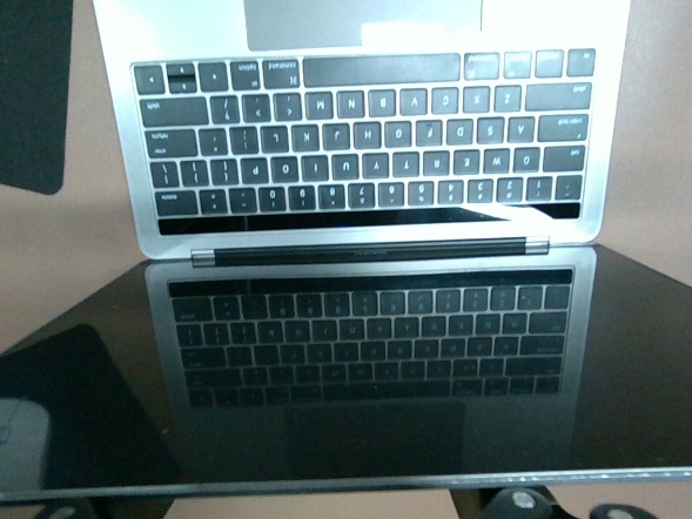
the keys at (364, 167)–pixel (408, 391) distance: 160 mm
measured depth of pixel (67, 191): 292 mm
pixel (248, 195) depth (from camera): 288 mm
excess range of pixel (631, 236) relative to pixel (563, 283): 59 mm
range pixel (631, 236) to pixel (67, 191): 373 mm
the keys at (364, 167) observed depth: 284 mm
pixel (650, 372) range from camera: 165 mm
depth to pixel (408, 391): 163 mm
